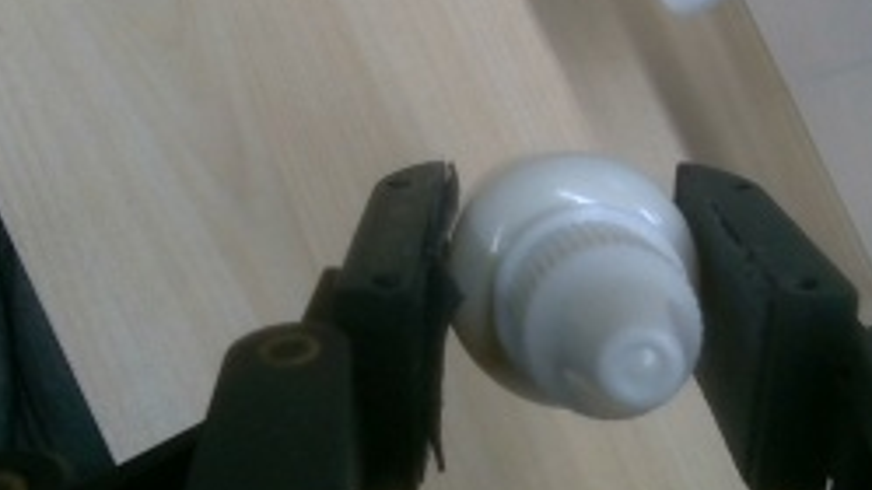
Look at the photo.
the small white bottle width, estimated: 3 cm
